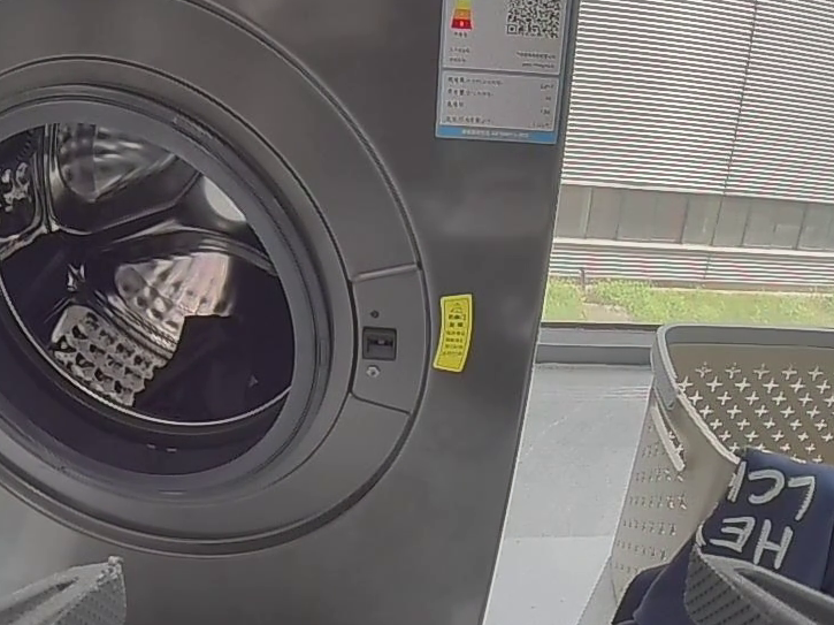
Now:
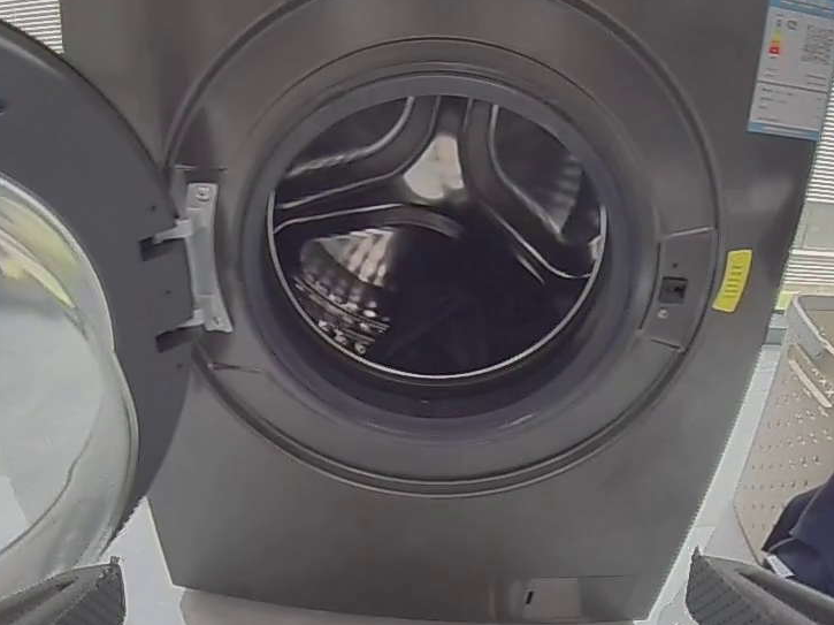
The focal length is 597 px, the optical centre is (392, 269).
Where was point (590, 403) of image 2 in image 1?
[312, 468]
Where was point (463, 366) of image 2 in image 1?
[210, 413]
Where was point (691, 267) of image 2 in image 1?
[398, 315]
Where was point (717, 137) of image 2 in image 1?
[390, 148]
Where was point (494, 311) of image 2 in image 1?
[249, 351]
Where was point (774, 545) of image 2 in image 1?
out of view
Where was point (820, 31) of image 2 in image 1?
out of view
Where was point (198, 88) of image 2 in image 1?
out of view
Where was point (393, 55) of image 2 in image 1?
[19, 83]
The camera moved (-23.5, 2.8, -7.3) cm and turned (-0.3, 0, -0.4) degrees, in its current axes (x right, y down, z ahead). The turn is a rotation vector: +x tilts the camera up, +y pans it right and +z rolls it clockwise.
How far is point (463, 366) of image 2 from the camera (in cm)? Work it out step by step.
Same point in image 1: (210, 413)
Lens distortion: small
Without the rotation = (210, 413) rotated by (0.3, 0, 0.4) degrees = (209, 408)
Parallax in x = 209 - 463 = -254 px
Pixels from centre = 209 - 392 = -183 px
Depth = (focal length × move right - pixels from centre × move ahead) / parallax = (597 × (-23.5) - (-183) × (-7.3)) / (-254) = (-14029.5 - 1335.9) / (-254) = -15365.4 / (-254) = 60.5 cm
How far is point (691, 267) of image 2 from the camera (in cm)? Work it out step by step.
Same point in image 1: (398, 315)
Lens distortion: too large to triangulate
Estimated depth ≈ 44.7 cm
